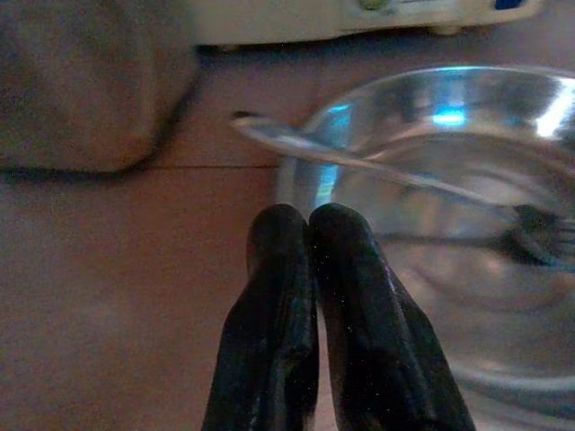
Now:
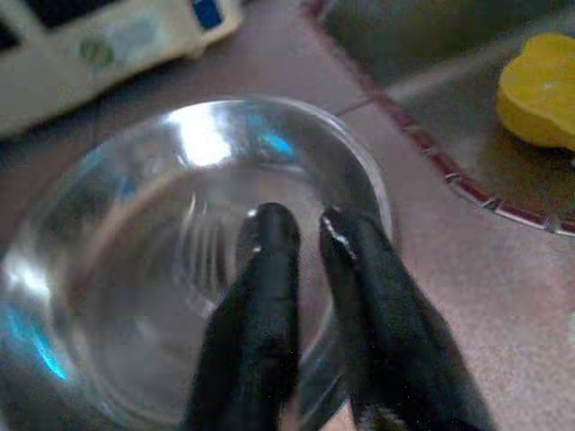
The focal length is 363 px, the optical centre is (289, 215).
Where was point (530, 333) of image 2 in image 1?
out of view
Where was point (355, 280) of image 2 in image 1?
on the gripper
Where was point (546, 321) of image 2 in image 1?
out of view
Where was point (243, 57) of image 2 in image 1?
[513, 54]
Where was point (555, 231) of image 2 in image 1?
out of view
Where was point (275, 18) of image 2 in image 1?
[559, 21]
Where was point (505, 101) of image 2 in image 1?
out of view
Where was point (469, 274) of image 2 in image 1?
out of view
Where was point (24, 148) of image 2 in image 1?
[240, 64]
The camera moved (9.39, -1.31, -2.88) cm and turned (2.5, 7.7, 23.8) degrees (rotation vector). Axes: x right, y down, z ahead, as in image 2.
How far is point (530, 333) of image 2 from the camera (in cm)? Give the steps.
Same point in image 1: out of view, so can't triangulate
Depth ≈ 12.4 cm
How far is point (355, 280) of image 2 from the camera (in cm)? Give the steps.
Same point in image 1: it moves with the camera, so can't triangulate
Depth ≈ 7.1 cm
